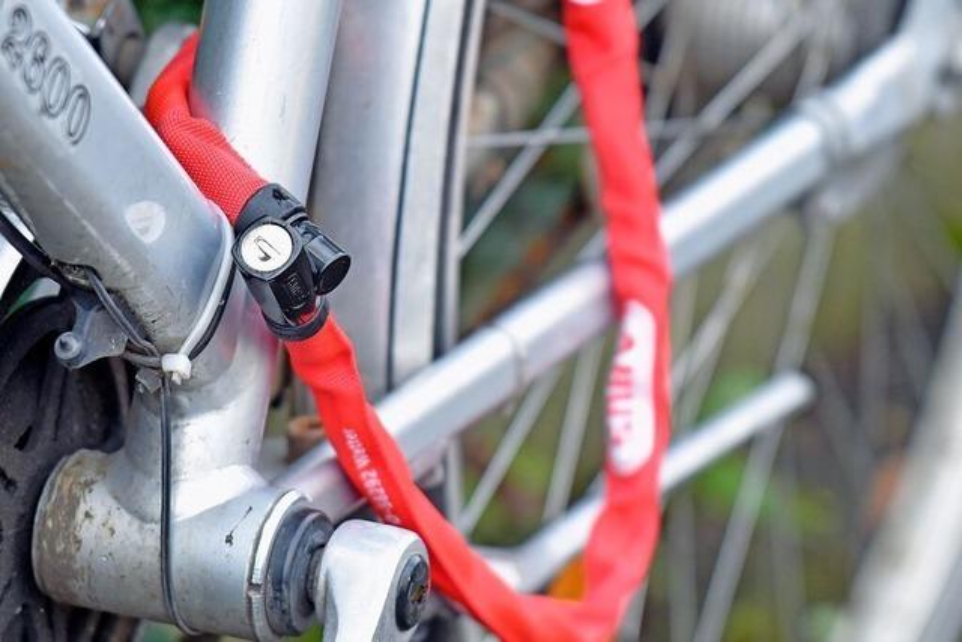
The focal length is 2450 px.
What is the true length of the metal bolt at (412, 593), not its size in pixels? approx. 2.5 cm
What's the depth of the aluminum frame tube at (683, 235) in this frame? approx. 100.1 cm
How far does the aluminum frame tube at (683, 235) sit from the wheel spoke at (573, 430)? approx. 30.4 cm
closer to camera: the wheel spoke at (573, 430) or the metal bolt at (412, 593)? the metal bolt
